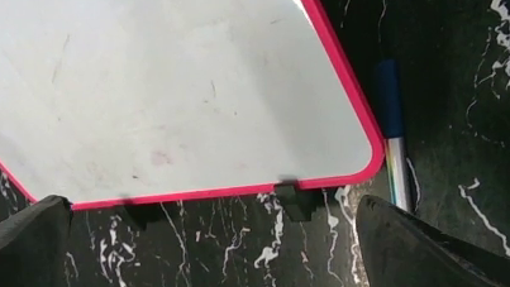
What's the spacing between the jaw tips and the marker in mm? No need to be exact. Return JSON. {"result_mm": 165}
